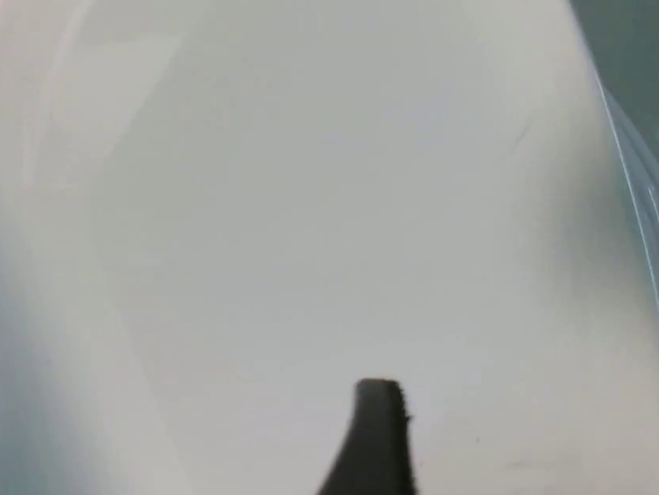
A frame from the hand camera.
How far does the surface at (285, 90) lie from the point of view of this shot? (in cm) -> ~21.1 centimetres
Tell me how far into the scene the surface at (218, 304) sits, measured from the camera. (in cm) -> ~23.1 centimetres
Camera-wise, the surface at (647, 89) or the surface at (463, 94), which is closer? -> the surface at (463, 94)
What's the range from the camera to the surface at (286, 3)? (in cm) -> ~20.8 centimetres
